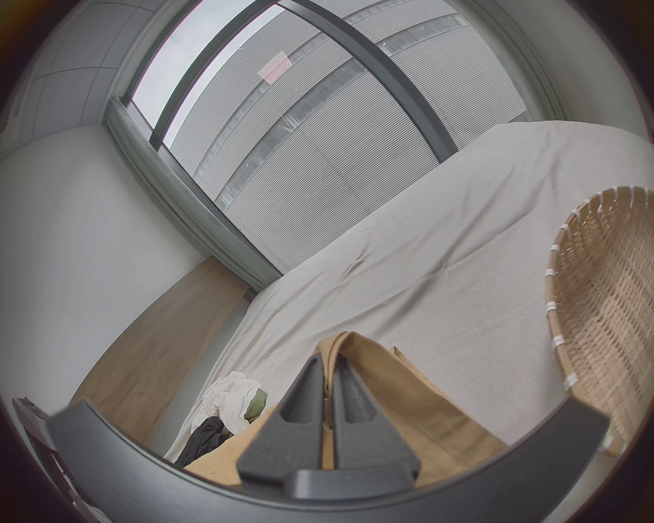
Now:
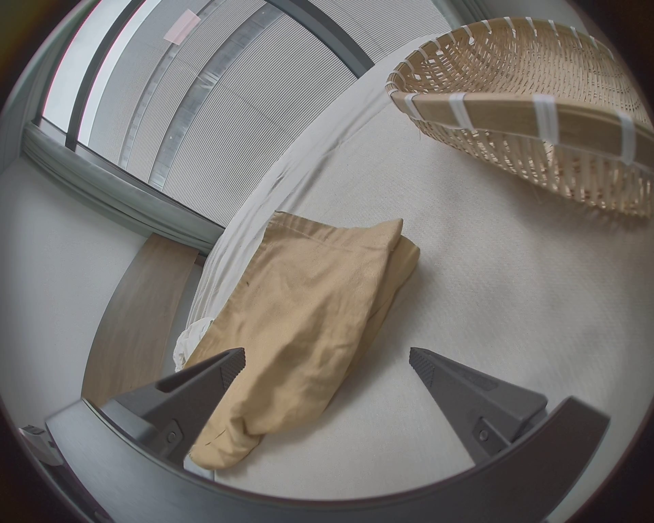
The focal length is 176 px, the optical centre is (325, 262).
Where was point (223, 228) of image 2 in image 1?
[280, 274]
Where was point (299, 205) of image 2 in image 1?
[394, 326]
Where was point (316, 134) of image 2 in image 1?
[404, 225]
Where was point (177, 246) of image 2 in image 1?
[231, 276]
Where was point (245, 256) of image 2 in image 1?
[313, 341]
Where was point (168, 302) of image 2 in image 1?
[207, 328]
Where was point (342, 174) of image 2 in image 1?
[450, 318]
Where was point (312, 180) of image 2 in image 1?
[411, 301]
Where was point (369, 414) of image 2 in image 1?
out of view
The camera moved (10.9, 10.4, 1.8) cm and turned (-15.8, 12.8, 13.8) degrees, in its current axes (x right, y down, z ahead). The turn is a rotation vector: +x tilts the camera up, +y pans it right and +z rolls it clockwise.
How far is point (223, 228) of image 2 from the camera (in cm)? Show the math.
In image 1: (280, 274)
Lens distortion: too large to triangulate
Estimated depth ≈ 115.1 cm
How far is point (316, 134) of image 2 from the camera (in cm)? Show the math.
In image 1: (404, 225)
Lens distortion: too large to triangulate
Estimated depth ≈ 48.9 cm
